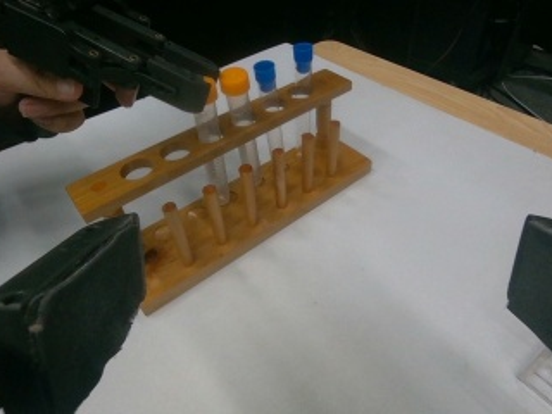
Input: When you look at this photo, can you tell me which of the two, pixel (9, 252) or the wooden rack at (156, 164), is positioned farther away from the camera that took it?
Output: pixel (9, 252)
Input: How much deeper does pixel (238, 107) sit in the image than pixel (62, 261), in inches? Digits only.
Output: 8.2
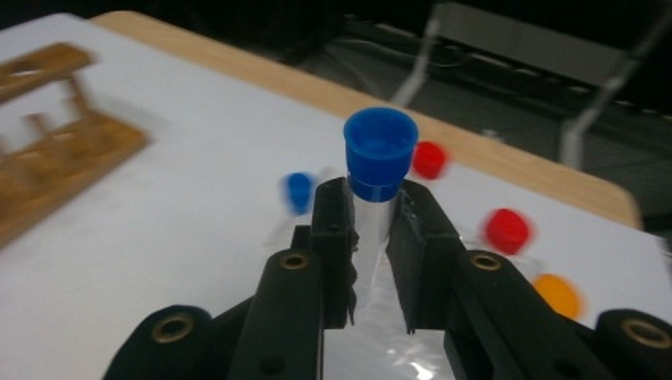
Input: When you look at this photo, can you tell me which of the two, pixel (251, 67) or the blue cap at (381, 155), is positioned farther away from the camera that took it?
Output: pixel (251, 67)
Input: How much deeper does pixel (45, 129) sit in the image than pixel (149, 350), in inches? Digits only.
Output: 7.9
